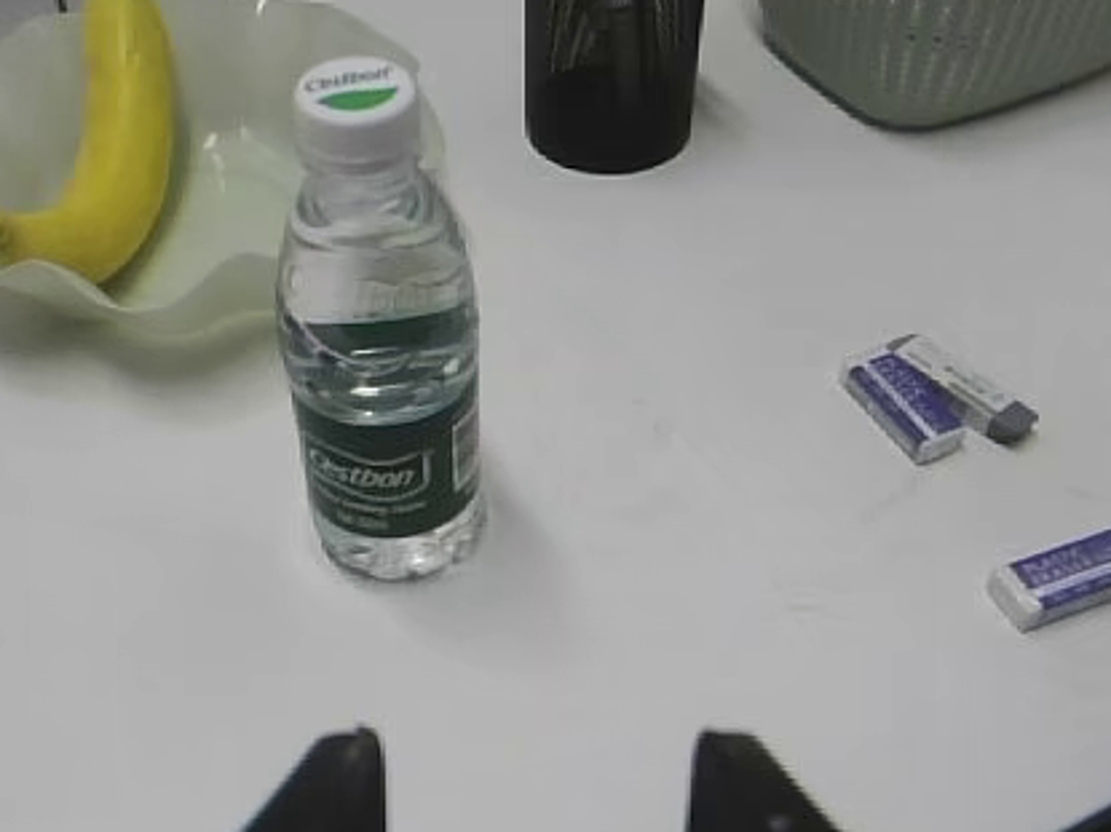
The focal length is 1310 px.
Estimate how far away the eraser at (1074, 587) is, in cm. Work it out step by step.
Real size ≈ 2.1 cm
Edges: (1060, 547), (1082, 610)
Size in pixels = √((1082 − 1060)² + (610 − 547)²) = 67 px
Distance from the camera = focal length × real size / size in pixels = 1310 × 2.1 / 67 = 41.1 cm
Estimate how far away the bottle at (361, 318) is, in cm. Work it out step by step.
Real size ≈ 5.5 cm
Edges: (278, 322), (474, 314)
Size in pixels = √((474 − 278)² + (322 − 314)²) = 196 px
Distance from the camera = focal length × real size / size in pixels = 1310 × 5.5 / 196 = 36.8 cm
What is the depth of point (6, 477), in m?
0.471
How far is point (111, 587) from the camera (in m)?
0.438
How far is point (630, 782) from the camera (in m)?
0.389
